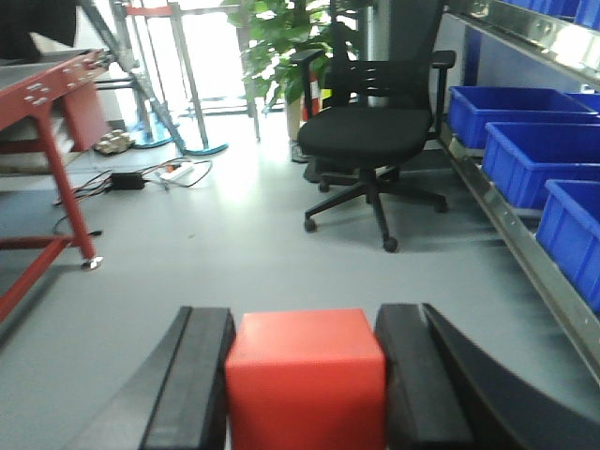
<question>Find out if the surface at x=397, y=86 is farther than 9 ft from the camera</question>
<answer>no</answer>
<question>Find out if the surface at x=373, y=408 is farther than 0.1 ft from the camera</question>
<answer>yes</answer>
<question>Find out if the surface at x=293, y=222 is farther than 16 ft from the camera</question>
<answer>no</answer>
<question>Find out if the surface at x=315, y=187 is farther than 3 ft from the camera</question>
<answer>yes</answer>
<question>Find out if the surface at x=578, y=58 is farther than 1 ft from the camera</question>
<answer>yes</answer>
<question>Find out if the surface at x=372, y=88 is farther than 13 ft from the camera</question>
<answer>no</answer>
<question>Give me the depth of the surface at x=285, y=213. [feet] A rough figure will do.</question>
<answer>7 ft</answer>
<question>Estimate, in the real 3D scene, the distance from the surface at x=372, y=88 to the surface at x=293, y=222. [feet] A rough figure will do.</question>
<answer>2 ft</answer>
